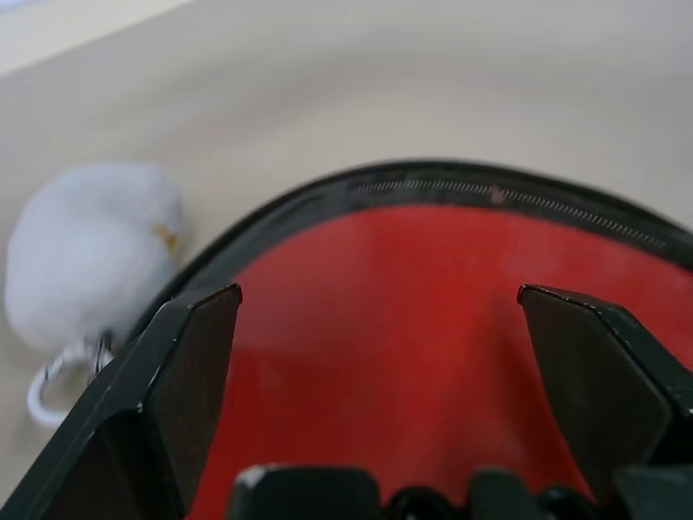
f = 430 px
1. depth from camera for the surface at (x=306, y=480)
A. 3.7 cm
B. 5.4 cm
B
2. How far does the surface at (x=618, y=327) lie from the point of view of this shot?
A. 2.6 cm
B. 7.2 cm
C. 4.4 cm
B
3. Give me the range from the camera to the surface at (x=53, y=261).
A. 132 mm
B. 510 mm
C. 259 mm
A
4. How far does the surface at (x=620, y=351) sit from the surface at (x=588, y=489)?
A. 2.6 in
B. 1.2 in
B
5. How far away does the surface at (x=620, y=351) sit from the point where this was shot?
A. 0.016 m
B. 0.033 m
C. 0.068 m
C
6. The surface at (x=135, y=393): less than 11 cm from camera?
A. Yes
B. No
A
